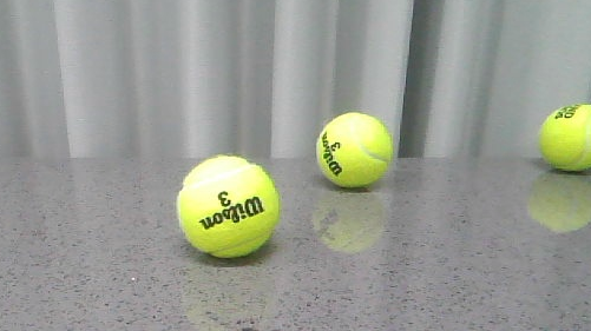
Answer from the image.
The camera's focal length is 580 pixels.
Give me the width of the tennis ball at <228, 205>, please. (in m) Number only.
0.064
